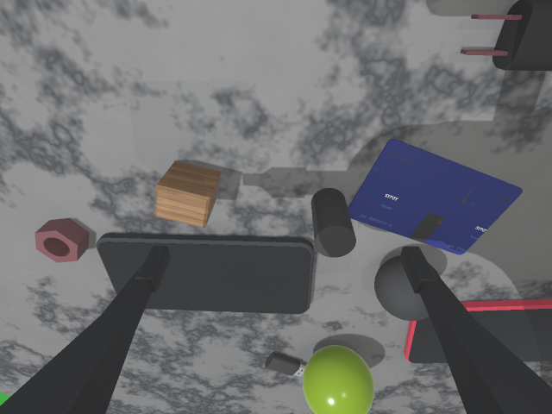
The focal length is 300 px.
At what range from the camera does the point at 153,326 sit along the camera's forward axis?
0.853 ft

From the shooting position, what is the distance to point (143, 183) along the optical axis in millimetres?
182

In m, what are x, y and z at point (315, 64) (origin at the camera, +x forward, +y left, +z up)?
(0.142, -0.018, 0.067)

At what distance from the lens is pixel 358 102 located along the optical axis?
5.94 inches

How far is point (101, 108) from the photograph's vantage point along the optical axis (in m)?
0.159

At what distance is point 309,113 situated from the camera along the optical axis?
155 mm

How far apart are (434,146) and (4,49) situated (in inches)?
8.58

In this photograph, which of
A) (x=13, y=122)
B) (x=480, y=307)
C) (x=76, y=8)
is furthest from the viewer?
(x=480, y=307)

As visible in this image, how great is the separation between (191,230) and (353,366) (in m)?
0.156

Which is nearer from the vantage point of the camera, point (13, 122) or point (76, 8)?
point (76, 8)

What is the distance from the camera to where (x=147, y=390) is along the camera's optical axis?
32.2 centimetres

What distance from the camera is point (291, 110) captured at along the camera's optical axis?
155mm

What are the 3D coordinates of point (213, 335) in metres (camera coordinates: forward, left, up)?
(0.264, 0.054, -0.111)

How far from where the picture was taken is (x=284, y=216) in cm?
19.1

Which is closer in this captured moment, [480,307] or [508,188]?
[508,188]

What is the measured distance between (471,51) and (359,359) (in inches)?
8.47

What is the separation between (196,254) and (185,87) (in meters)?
0.104
